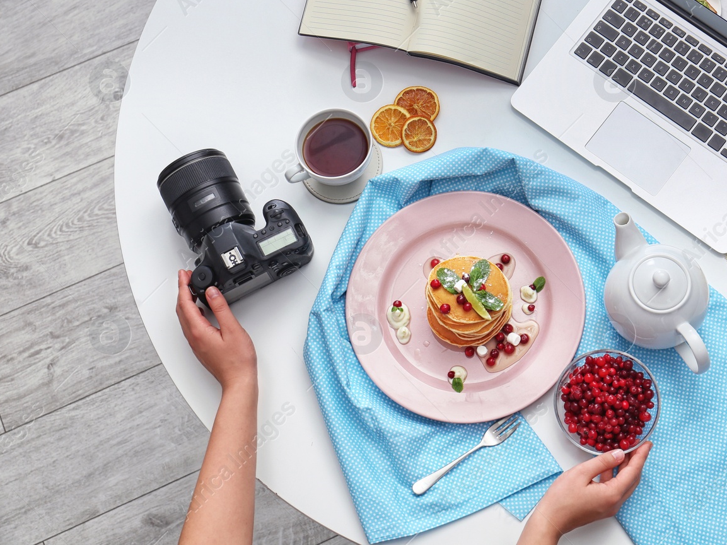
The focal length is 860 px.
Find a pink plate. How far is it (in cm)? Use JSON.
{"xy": [408, 285], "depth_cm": 106.2}
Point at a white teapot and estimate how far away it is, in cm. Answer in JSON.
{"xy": [657, 294], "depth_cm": 94.3}
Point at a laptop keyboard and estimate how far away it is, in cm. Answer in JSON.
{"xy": [690, 84], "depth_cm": 109.2}
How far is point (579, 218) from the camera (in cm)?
105.8
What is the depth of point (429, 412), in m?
1.011
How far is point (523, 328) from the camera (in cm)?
105.0
